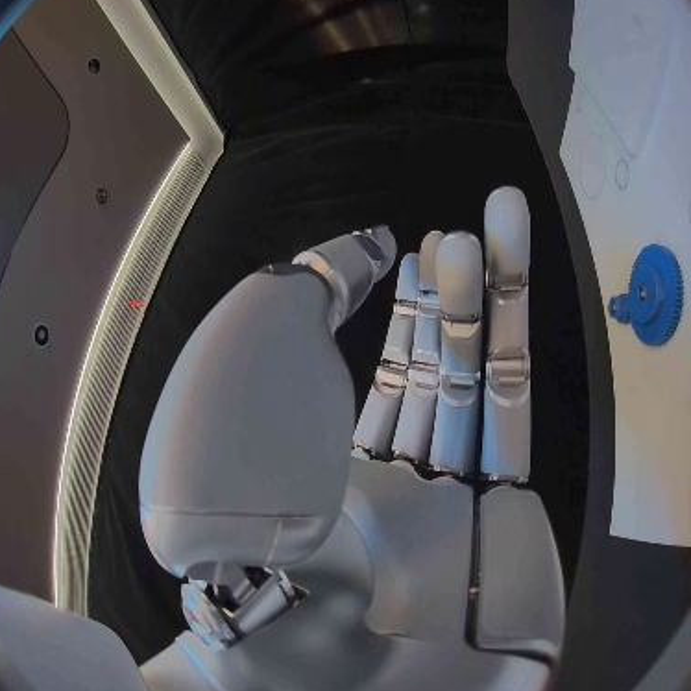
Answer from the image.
[request] Report the depth value at the spot at pixel (464, 156). Give it in millimetres. Just the number.
[reply] 661
[request] How far is the spot at pixel (156, 71) to the spot at pixel (145, 191) in millimetres? Just the number.
[reply] 712
[request] I'd like the distance from the camera to the spot at pixel (290, 43). Give it in millimetres. Just the number.
[reply] 860
[request] Tell me the distance from the viewpoint to the spot at pixel (194, 187). Give it in millimetres. Just the number.
[reply] 1331
